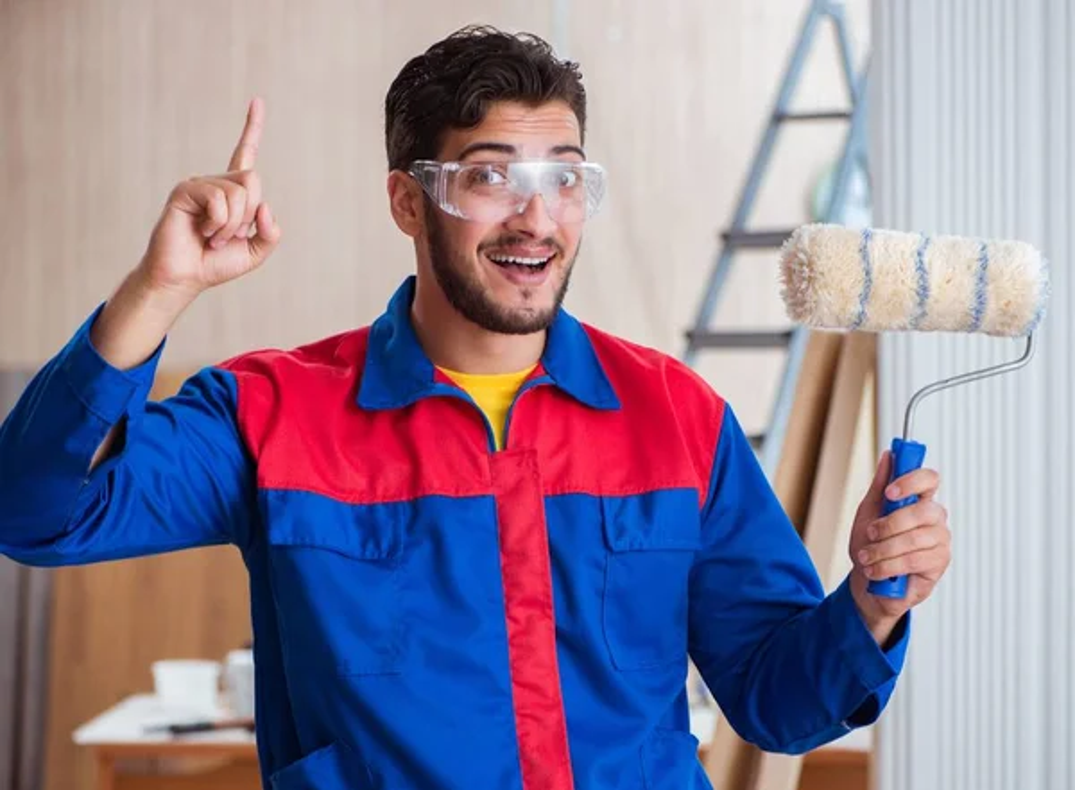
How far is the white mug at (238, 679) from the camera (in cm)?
397.7
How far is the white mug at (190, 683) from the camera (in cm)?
433.6
